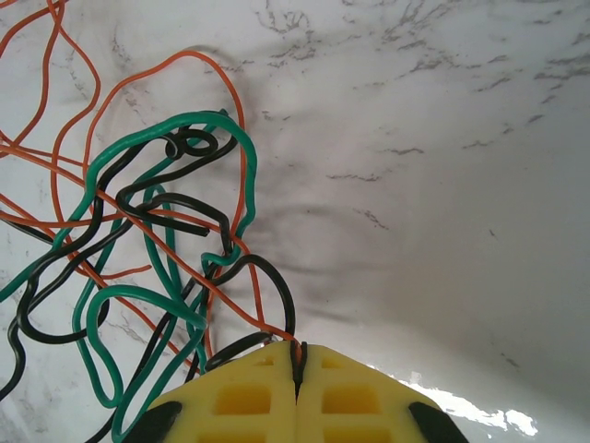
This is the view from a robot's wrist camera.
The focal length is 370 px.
Measured in 3D, the distance from the surface at (511, 322) to the surface at (560, 345) is 1.1 cm.
Measured in 3D, the distance from the surface at (553, 53) to the surface at (312, 214) is 7.3 cm.
Measured in 3D, the distance from the surface at (395, 147) to the surface at (275, 286) is 6.1 cm.
The z-distance from the camera to the surface at (312, 214) is 11.8 cm.
